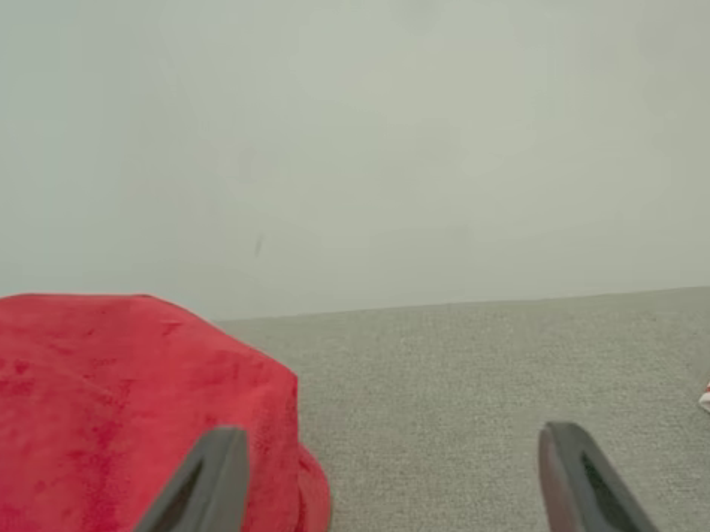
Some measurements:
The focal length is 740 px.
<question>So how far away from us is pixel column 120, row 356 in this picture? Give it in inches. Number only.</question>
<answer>10.0</answer>
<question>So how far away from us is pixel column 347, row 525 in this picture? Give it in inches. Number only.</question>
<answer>10.9</answer>
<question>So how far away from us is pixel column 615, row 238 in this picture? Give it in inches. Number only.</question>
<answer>25.8</answer>
